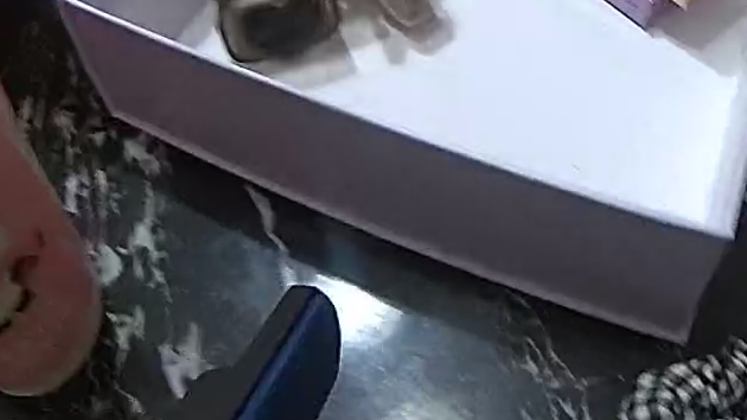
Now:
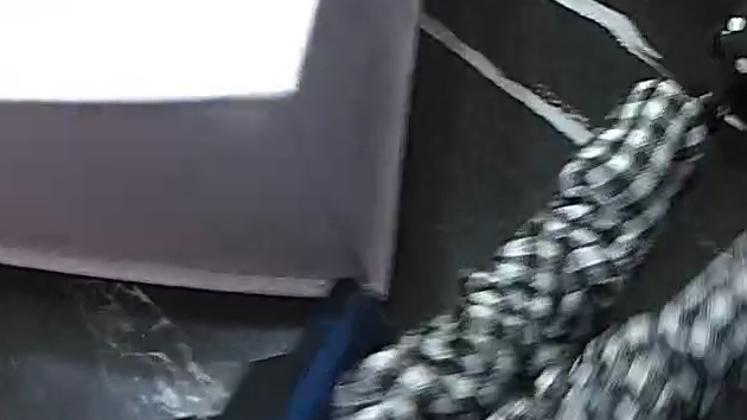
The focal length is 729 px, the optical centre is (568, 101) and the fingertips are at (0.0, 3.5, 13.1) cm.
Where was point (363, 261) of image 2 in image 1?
[687, 321]
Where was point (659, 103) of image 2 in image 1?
out of view
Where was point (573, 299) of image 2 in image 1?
out of view
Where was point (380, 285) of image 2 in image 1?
[684, 335]
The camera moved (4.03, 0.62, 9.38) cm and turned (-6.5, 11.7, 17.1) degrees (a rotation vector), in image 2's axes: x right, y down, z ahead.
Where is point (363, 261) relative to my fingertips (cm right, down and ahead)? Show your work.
Match in image 1: (687, 321)
Lens distortion: too large to triangulate
Estimated depth ≈ 11.7 cm
Right of the camera ≈ -3.4 cm
Down from the camera ≈ 2.7 cm
From the fingertips = (right, down, depth) - fingertips = (-3.4, 2.7, 11.7) - (0.0, 3.5, 13.1) = (-3.4, -0.8, -1.4) cm
Between the fingers? maybe
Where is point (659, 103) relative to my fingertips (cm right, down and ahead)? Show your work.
Match in image 1: out of view, so can't triangulate
Estimated depth ≈ 13.5 cm
Right of the camera = (x - centre x) × depth / focal length = (659 - 568) × 13.5 / 729 = 1.7 cm
Down from the camera = (y - centre y) × depth / focal length = (103 - 101) × 13.5 / 729 = 0.0 cm
From the fingertips = (right, down, depth) - fingertips = (1.7, 0.0, 13.5) - (0.0, 3.5, 13.1) = (1.7, -3.5, 0.4) cm
Between the fingers? no
